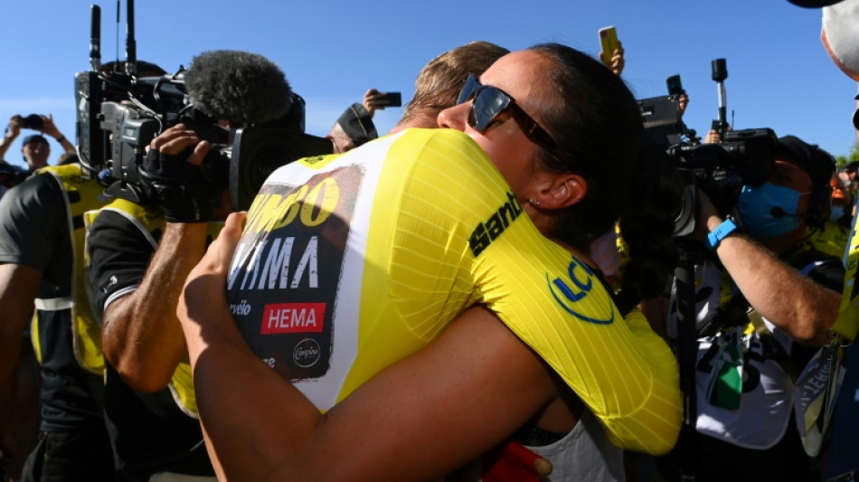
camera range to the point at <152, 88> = 74.9 in
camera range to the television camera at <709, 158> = 80.0 in
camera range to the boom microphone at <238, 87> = 69.8 in
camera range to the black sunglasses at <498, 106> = 44.2 in
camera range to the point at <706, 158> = 79.9 in
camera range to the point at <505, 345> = 36.6 in
